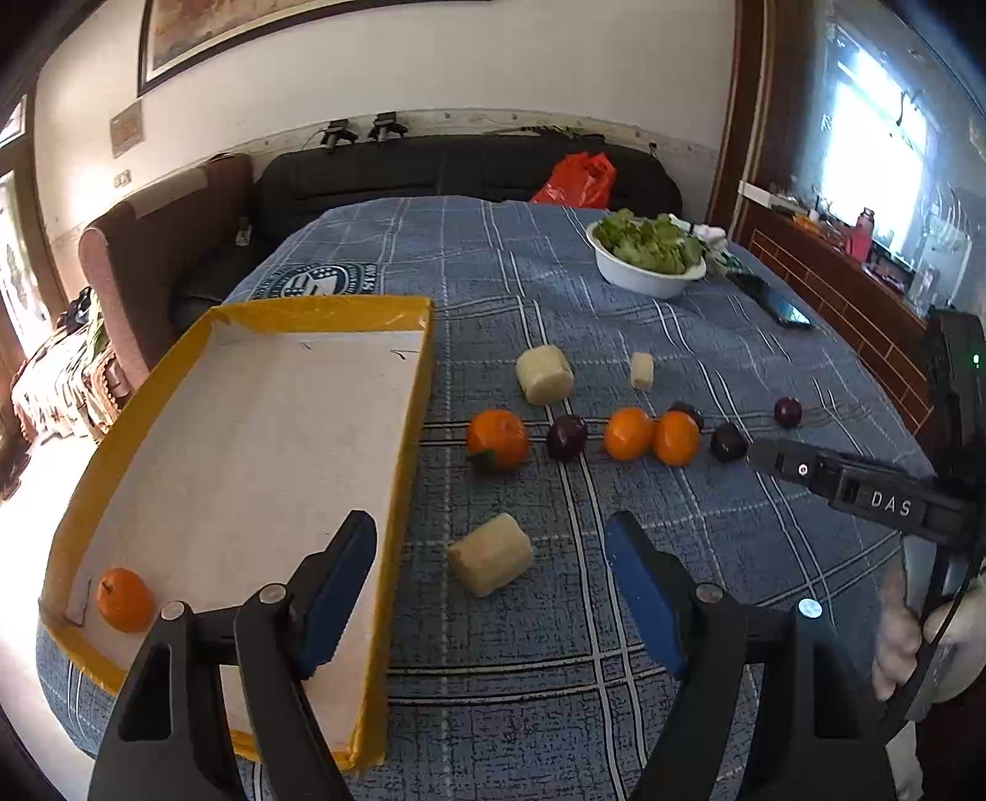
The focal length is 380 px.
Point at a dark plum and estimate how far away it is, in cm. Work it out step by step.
Pixel: (567, 436)
Edge pixels: (560, 461), (572, 415)
Apparent size = sqrt((572 - 560)^2 + (461 - 415)^2) = 48 px
Actual size: about 3.0 cm
Distance = focal length * actual size / apparent size = 380 * 3.0 / 48 = 23.8 cm
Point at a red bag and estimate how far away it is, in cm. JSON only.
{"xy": [576, 179], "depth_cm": 98.9}
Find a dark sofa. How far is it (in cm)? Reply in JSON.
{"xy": [468, 166], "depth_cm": 126.7}
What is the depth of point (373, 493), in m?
0.208
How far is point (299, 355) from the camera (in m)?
0.297
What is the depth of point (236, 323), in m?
0.298
